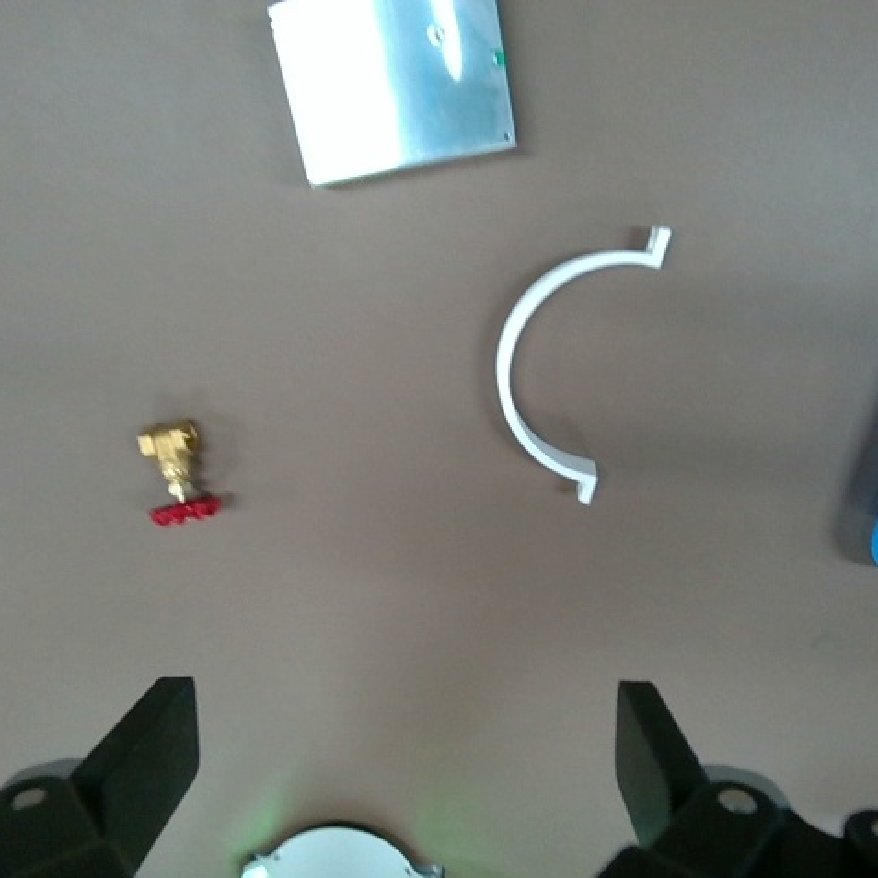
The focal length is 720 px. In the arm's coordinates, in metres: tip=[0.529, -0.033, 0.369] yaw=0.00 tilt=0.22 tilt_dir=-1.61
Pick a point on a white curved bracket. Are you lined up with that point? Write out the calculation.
White curved bracket: at (566, 464)
Going straight down, the gripper lands at: (440, 376)
Offset right in the image ≈ 0.090 m
Offset up in the image ≈ -0.063 m
Image right, in the arm's axes = (cos(yaw), sin(yaw)) = (cos(0.00), sin(0.00)) = (1.000, 0.000)
Image up, in the arm's axes = (-sin(yaw), cos(yaw)) = (0.000, 1.000)
Move = offset right · image right + offset up · image up = 0.090 · (1.000, 0.000) + (-0.063) · (0.000, 1.000) = (0.090, -0.063) m
New position = tip + move = (0.529, -0.033) + (0.090, -0.063) = (0.619, -0.096) m
Distance to move = √(0.090² + (-0.063)²) = 0.110 m
Lined up (within 0.02 m)? 0.110 ≥ 0.02, so no
